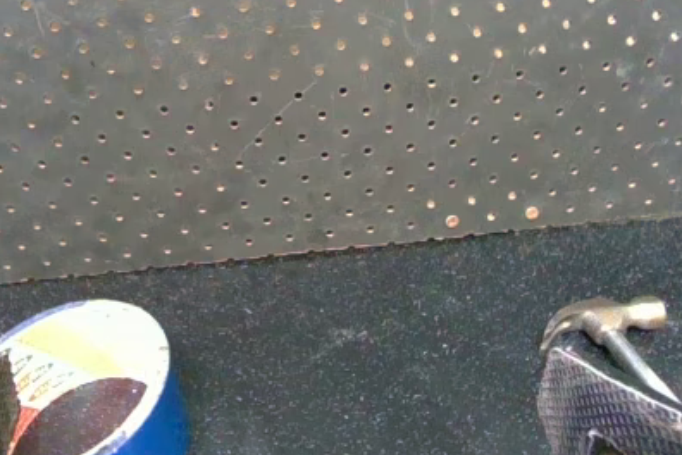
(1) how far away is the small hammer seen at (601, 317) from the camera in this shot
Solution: 10.8 inches
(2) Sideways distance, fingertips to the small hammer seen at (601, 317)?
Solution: 6.1 inches to the right
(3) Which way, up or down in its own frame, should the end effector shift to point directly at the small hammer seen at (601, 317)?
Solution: down
